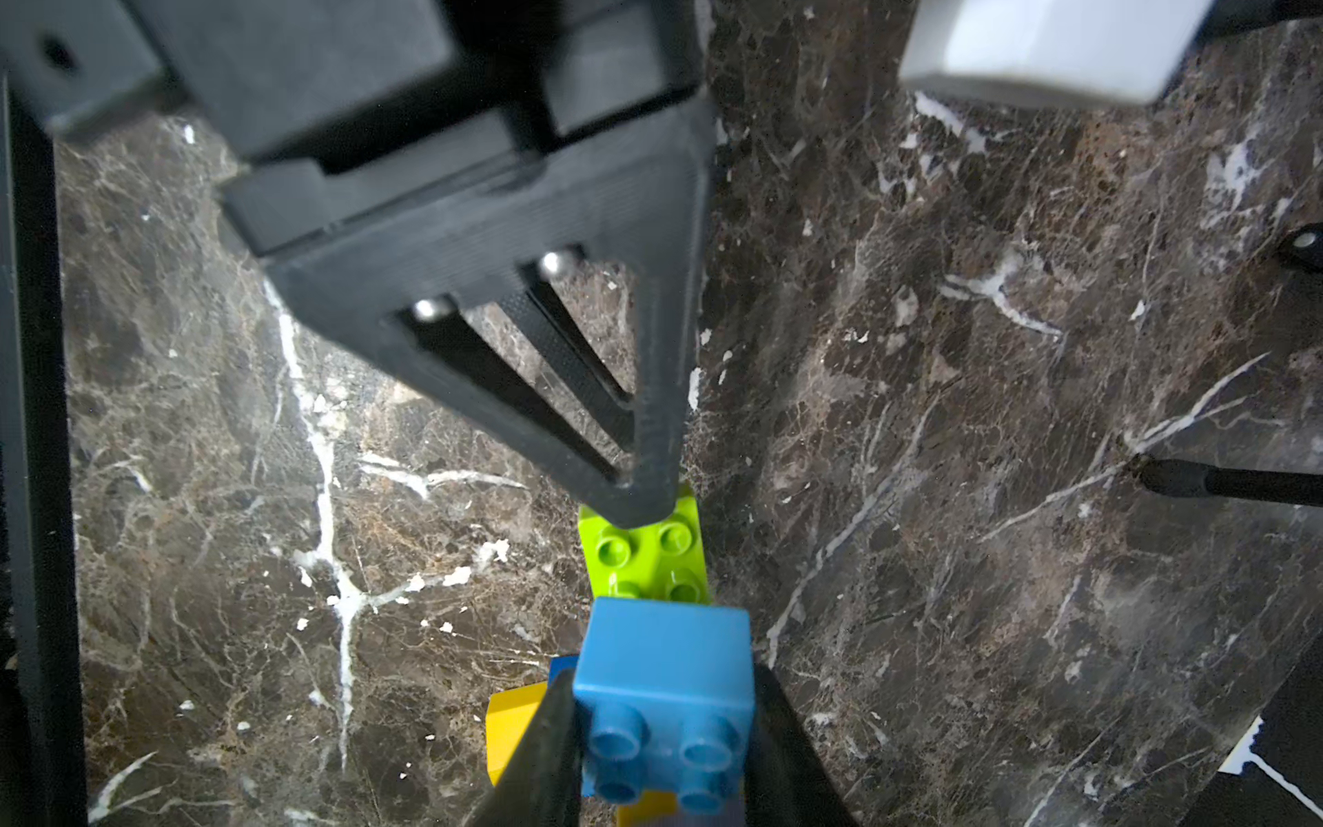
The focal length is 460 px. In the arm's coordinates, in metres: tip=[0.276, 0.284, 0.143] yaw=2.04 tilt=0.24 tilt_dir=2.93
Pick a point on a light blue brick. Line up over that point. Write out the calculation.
Light blue brick: at (665, 666)
Where the gripper would land: (658, 690)
Gap right in the image ≈ 0.000 m
Gap up in the image ≈ 0.013 m
Image right, in the arm's axes = (cos(yaw), sin(yaw)) = (cos(2.04), sin(2.04)) = (-0.452, 0.892)
Image up, in the arm's axes = (-sin(yaw), cos(yaw)) = (-0.892, -0.452)
Move = gap right × image right + gap up × image up = 0.000 × (-0.452, 0.892) + 0.013 × (-0.892, -0.452) = (-0.012, -0.006) m
New position = tip + move = (0.276, 0.284) + (-0.012, -0.006) = (0.264, 0.278) m
Distance to move = √((-0.012)² + (-0.006)²) = 0.013 m
Lined up before the move (within 0.02 m)? 0.013 < 0.02, so yes
